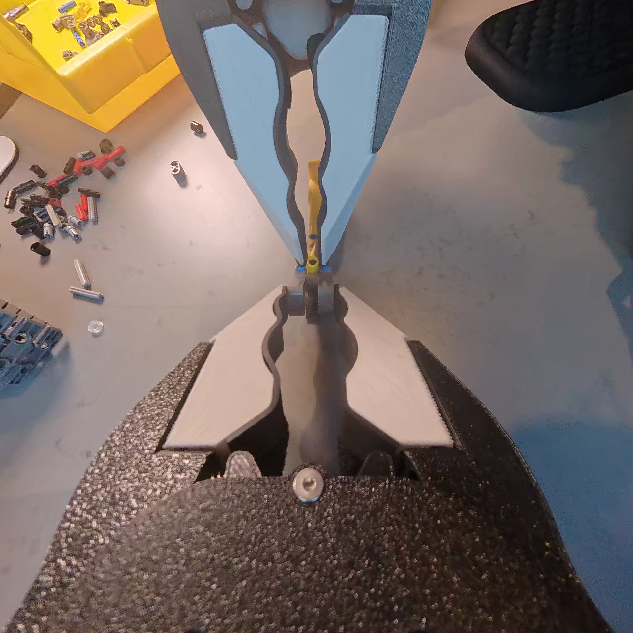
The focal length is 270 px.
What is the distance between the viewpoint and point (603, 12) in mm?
238

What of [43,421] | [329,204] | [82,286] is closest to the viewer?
[329,204]

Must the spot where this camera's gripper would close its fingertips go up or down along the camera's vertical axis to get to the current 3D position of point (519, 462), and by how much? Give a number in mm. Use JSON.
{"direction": "down", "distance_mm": 47}

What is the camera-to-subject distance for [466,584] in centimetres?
4.1

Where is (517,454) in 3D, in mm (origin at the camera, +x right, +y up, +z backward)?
(47, -32, -61)

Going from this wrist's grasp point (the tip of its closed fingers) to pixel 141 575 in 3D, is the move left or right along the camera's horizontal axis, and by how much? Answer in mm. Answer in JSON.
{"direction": "left", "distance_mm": 27}

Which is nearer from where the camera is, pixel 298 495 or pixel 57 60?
pixel 298 495

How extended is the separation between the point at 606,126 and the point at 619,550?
0.981ft

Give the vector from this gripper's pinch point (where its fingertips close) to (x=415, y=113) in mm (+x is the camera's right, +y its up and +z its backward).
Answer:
(88, 166, -83)

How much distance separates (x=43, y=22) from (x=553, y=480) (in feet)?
2.094

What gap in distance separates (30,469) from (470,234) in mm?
308

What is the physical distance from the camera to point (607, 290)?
0.170m

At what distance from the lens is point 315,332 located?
170 mm

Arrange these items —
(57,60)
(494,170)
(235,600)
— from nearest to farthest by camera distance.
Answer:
(235,600) < (494,170) < (57,60)

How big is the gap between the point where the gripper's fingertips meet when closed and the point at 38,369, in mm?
184

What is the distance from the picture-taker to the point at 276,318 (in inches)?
4.19

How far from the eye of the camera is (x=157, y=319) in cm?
17.7

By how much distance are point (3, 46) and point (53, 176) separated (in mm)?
85

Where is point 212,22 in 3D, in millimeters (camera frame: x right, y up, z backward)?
(-36, 102, -92)

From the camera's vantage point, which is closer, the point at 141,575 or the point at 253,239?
the point at 141,575

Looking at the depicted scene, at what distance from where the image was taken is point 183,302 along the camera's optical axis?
0.181m

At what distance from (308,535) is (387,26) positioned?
0.147 m

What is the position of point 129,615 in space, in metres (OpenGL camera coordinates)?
(-0.026, -0.042, -0.038)

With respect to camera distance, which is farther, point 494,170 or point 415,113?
point 415,113

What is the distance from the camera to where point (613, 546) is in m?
0.125

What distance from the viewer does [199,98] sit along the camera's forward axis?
0.106 metres

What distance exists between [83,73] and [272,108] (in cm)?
20.3
